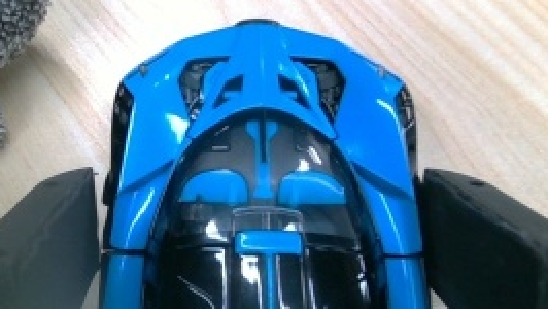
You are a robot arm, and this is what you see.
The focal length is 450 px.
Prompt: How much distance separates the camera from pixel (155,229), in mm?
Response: 78 mm.

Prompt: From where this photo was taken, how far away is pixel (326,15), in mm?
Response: 139 mm.

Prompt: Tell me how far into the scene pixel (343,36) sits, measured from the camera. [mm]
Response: 137 mm.

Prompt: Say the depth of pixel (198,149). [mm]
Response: 84 mm.

